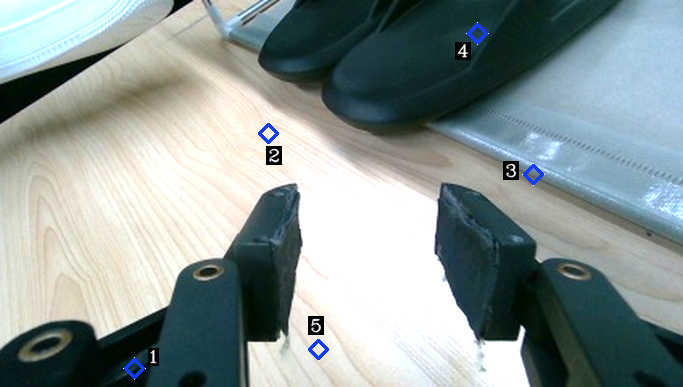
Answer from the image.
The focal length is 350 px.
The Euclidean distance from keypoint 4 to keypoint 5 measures 7.5 inches.
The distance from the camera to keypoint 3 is 7.1 inches.
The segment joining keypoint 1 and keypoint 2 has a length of 8.6 inches.
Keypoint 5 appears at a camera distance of 6.3 inches.
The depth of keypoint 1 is 2.4 inches.
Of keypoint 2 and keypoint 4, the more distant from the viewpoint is keypoint 2.
